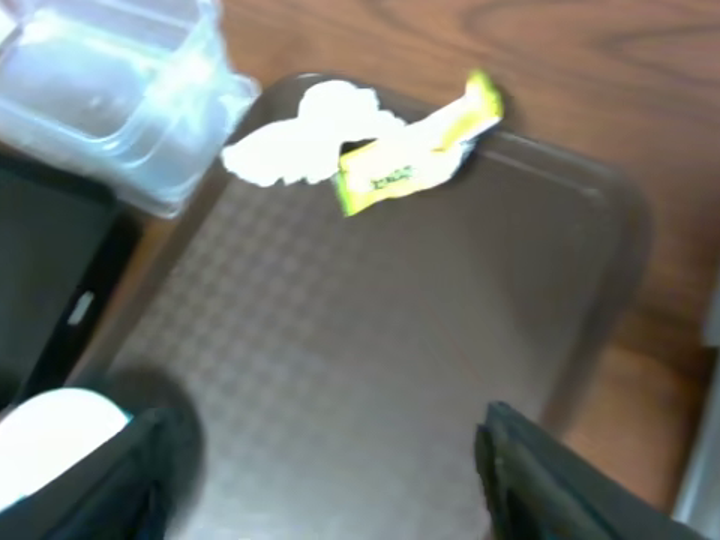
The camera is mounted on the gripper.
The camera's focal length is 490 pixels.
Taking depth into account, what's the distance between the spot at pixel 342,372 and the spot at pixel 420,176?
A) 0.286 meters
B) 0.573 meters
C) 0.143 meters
C)

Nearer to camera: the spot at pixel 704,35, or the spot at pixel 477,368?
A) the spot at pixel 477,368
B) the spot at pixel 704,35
A)

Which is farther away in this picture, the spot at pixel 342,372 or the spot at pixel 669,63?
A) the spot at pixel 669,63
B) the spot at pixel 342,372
A)

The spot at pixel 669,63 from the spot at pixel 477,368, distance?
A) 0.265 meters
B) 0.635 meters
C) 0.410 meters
A)

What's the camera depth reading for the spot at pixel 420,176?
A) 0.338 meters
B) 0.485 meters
A)

